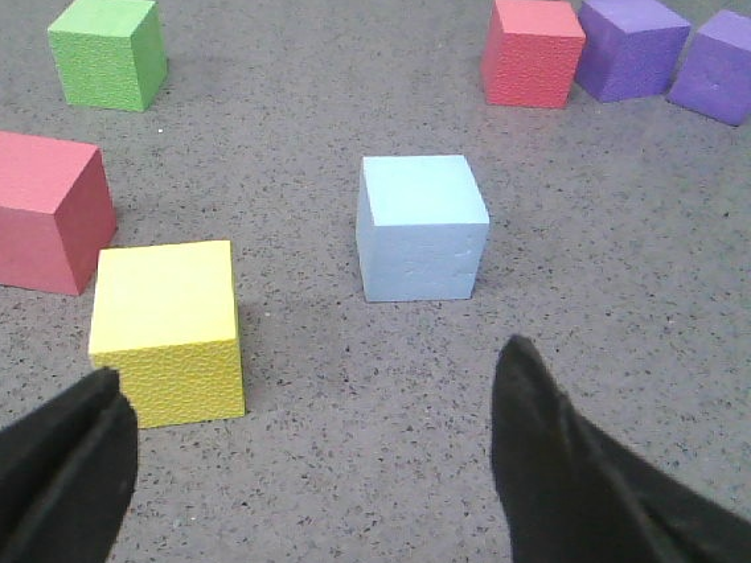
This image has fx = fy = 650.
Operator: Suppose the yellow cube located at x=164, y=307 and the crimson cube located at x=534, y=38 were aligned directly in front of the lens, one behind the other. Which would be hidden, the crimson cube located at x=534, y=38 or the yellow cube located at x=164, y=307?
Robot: the crimson cube
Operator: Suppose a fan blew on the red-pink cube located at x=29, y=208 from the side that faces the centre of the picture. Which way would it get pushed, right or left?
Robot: left
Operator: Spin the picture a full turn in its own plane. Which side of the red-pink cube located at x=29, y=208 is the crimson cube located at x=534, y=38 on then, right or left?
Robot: right
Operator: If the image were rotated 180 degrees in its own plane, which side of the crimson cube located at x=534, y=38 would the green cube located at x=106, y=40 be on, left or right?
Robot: right
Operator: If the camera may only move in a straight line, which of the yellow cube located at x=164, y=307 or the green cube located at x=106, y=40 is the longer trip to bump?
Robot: the green cube
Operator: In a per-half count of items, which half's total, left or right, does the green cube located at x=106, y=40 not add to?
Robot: right
